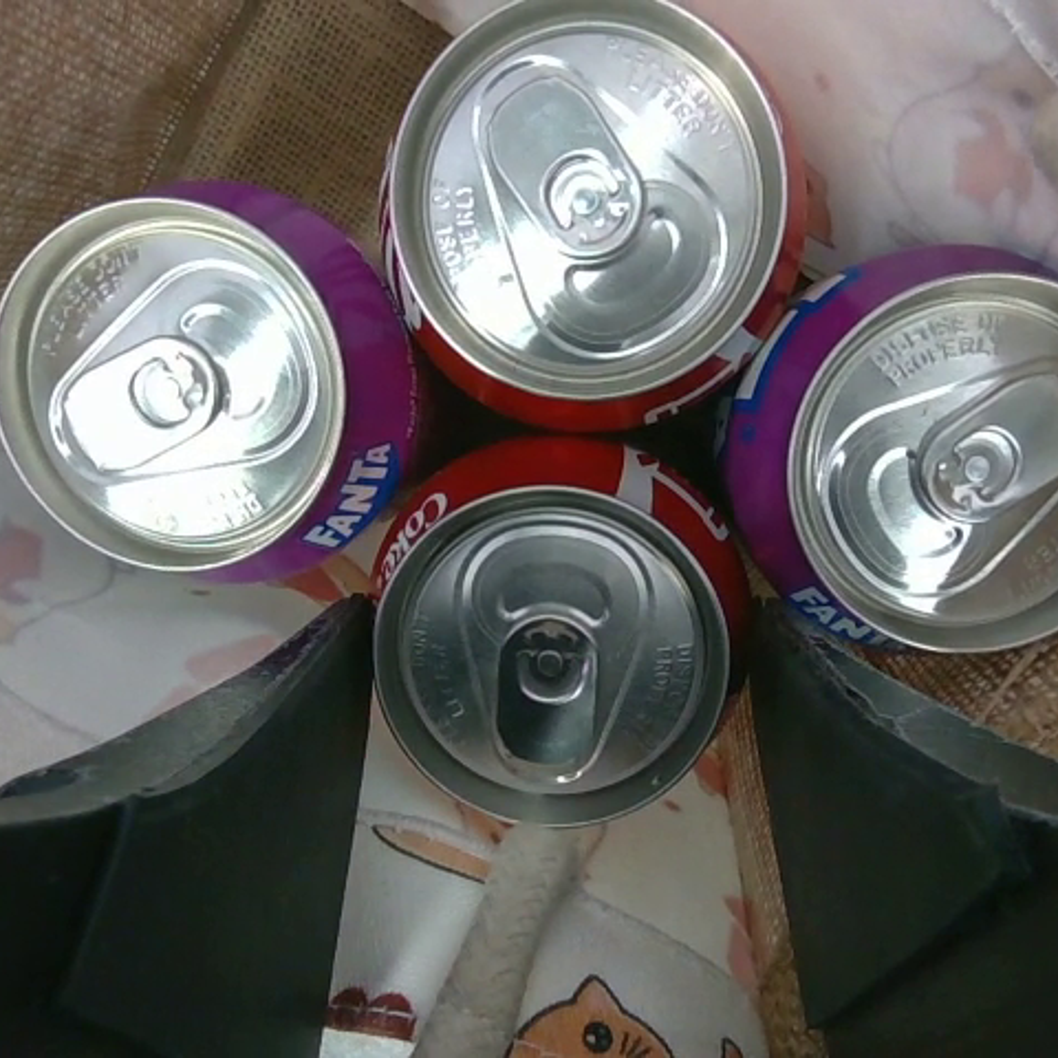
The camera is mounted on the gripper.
Planning a pinch grasp on the purple beverage can located at x=210, y=386: how wide is it?
A. 9.8 cm
B. 5.9 cm
-> B
How wide should I open the fingers to get around the red can located at x=563, y=618?
A. 3.4 cm
B. 5.6 cm
C. 9.4 cm
-> B
